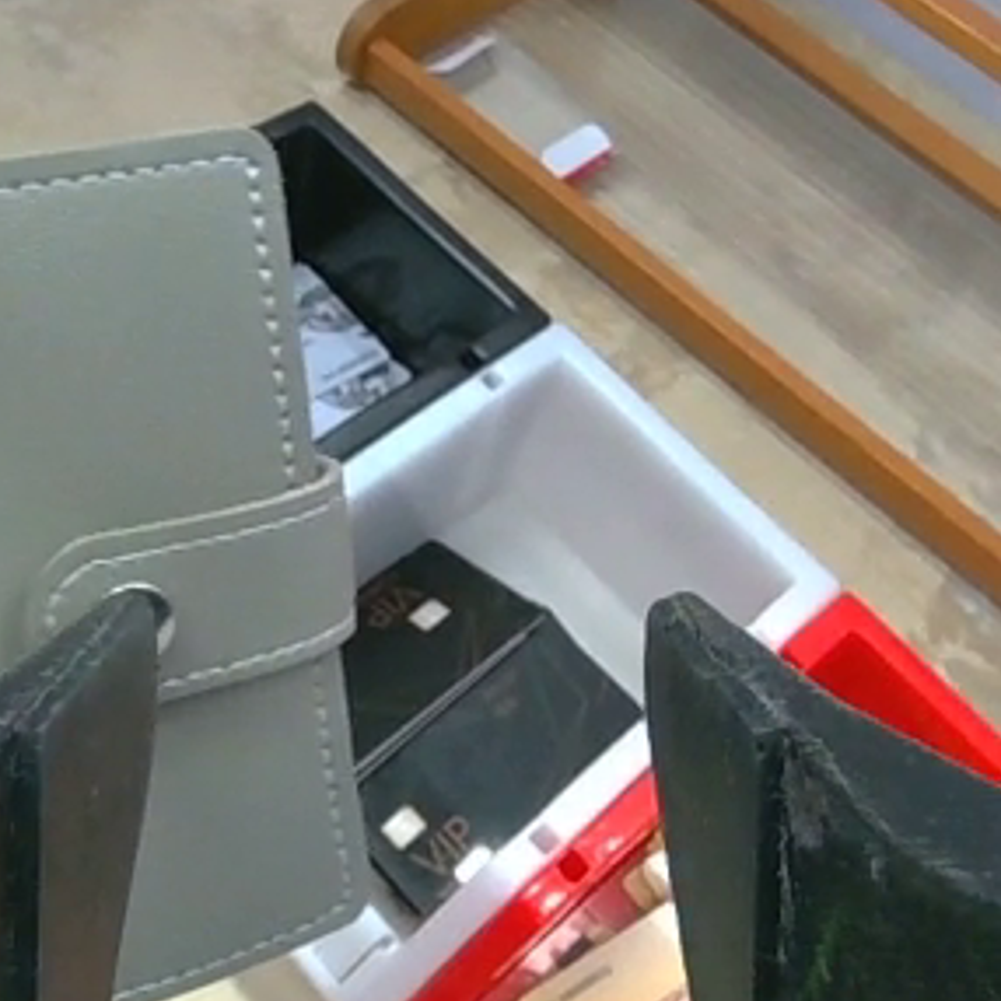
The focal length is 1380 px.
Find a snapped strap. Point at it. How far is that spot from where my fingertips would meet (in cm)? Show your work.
Where the fingertips would meet: at (397, 623), depth ~ 15.0 cm
Snapped strap: at (194, 617), depth ~ 15.9 cm
Ahead = object depth - fingertip depth = 15.9 - 15.0 = 0.9 cm
Right of the fingertips ~ -2.4 cm
Down from the fingertips ~ 0.0 cm
Total distance = sqrt(ahead**2 + right**2 + down**2) = sqrt(0.9**2 + (-2.4)**2 + 0.0**2) = 2.6 cm
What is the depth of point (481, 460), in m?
0.448
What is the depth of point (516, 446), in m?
0.464
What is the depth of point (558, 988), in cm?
39.2
